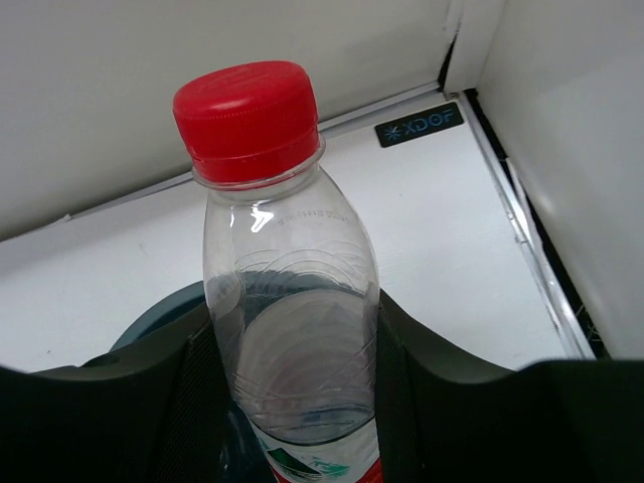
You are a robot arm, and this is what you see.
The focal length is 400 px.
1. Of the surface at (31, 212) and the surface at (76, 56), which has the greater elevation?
the surface at (76, 56)
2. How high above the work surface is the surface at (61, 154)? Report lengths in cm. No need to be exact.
10 cm
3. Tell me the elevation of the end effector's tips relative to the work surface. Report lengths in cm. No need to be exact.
32 cm
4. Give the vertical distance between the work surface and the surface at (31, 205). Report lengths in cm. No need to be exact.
3 cm
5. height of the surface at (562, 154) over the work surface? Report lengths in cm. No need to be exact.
5 cm
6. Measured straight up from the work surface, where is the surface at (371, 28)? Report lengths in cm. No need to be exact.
12 cm
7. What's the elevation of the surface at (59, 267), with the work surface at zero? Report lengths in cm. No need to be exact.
0 cm
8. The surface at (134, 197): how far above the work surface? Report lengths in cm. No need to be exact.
0 cm
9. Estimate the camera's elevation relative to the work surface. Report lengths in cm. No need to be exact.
47 cm
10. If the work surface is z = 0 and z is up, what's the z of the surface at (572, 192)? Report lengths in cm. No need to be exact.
3 cm
